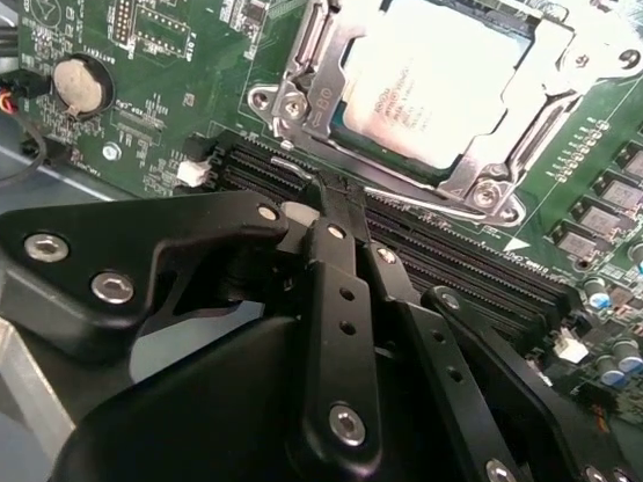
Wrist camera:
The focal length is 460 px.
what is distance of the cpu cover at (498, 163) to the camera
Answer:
14.4 cm
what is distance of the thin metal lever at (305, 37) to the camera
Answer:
13.7 cm
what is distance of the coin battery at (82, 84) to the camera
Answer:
16.1 cm
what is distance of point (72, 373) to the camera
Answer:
6.4 cm
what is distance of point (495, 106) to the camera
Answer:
13.6 cm
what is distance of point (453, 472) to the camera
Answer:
6.8 cm
